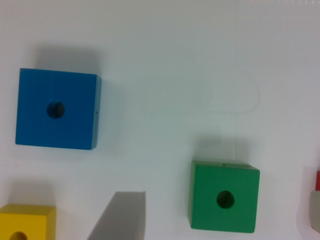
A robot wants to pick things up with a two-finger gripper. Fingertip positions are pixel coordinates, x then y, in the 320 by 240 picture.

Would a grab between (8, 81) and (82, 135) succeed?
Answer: No

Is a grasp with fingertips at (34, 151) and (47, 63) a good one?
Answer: Yes

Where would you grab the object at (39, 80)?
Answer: [[15, 105], [111, 113]]

